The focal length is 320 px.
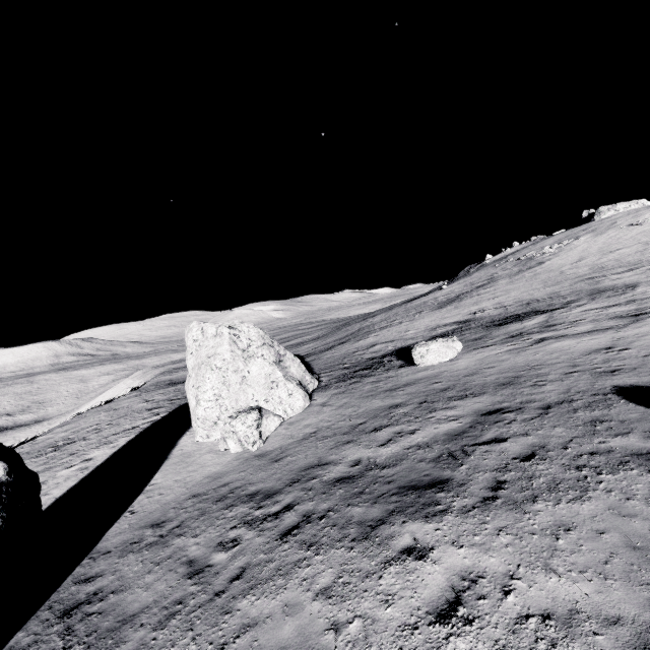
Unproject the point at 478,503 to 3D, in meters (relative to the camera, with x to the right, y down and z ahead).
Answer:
(3.06, 3.54, 6.46)

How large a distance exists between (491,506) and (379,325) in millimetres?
35099

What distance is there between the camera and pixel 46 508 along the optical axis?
16.3 metres

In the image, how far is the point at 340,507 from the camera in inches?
310

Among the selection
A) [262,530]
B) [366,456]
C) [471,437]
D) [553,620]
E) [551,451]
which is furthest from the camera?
[366,456]

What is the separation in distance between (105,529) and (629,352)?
66.5ft

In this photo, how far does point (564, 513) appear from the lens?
5.70m

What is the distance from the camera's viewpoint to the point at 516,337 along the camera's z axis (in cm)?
1816

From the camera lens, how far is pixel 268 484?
1056 cm

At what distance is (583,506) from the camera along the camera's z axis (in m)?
5.74

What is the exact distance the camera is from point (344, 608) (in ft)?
17.5

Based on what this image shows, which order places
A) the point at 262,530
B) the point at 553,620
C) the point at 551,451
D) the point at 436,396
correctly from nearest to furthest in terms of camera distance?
the point at 553,620 < the point at 551,451 < the point at 262,530 < the point at 436,396

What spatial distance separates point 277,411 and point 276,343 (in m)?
3.98

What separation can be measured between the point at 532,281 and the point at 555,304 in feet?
44.4

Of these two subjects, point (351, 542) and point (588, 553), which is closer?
point (588, 553)

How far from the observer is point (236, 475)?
40.5 feet

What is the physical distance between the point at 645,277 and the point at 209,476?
107 feet

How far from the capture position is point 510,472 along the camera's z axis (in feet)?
23.4

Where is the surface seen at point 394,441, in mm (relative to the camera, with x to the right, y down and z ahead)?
(2233, 3732, 10430)

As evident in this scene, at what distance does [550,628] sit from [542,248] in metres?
55.8

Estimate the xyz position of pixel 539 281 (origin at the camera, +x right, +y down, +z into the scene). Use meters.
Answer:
(22.84, -4.59, 34.56)

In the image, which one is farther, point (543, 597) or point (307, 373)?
point (307, 373)

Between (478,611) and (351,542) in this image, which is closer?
(478,611)
